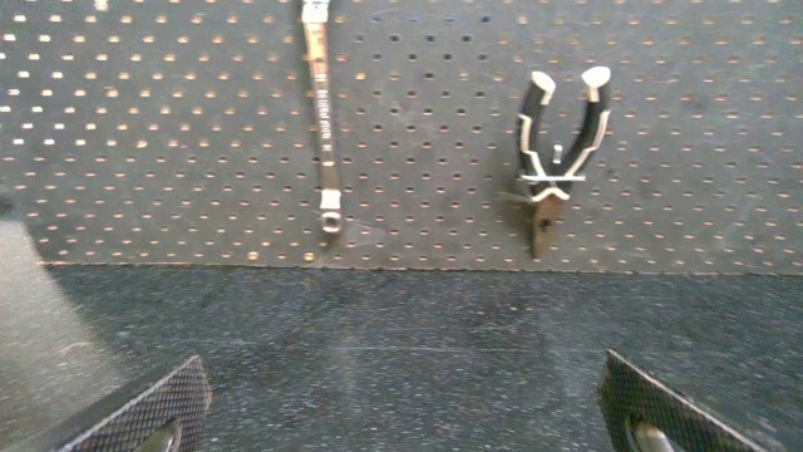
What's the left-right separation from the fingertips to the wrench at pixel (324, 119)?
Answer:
Left by 6.7 cm
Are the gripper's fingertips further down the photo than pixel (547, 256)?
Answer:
Yes
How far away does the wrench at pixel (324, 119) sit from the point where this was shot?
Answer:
About 30.5 cm
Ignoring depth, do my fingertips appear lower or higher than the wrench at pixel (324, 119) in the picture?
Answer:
Lower
